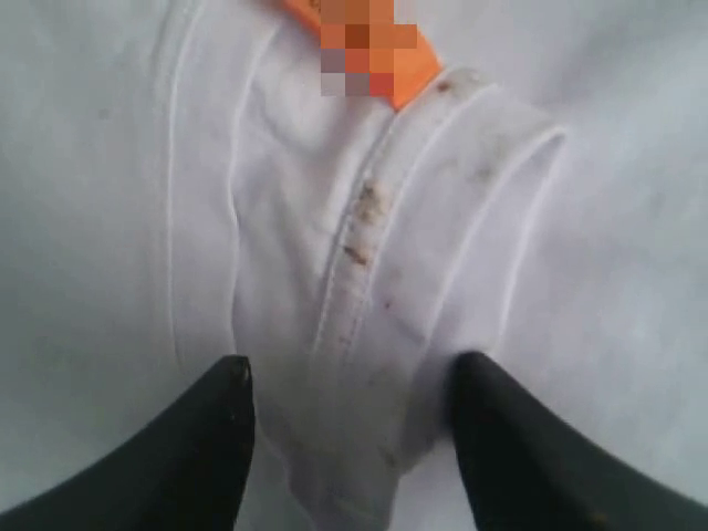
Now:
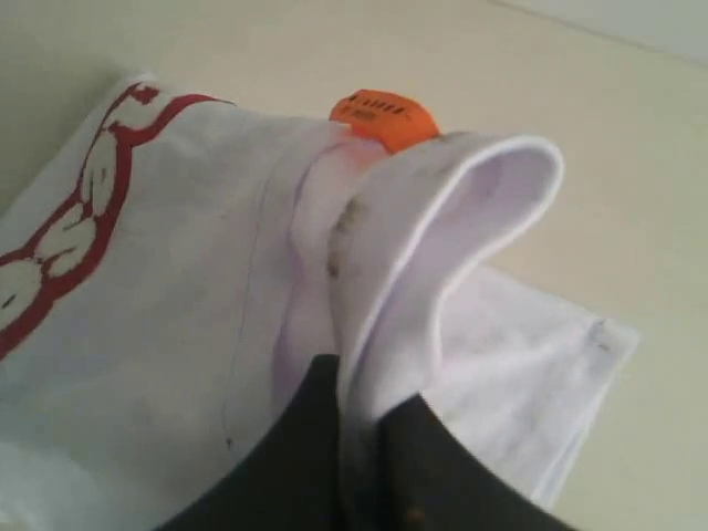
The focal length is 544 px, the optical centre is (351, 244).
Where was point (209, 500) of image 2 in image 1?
on the gripper
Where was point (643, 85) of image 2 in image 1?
out of view
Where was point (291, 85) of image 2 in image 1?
out of view
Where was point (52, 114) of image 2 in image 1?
out of view
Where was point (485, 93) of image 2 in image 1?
out of view
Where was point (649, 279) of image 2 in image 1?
out of view
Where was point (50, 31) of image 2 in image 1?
out of view
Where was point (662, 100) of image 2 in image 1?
out of view
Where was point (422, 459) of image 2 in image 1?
on the gripper
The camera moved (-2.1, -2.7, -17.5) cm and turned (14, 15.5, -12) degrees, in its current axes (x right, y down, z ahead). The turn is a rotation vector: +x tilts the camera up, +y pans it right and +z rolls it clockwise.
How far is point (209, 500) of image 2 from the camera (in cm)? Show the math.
Match in image 1: it moves with the camera, so can't triangulate
Depth ≈ 6.6 cm
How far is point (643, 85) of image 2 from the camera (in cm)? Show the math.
Match in image 1: out of view, so can't triangulate
Depth ≈ 34.5 cm
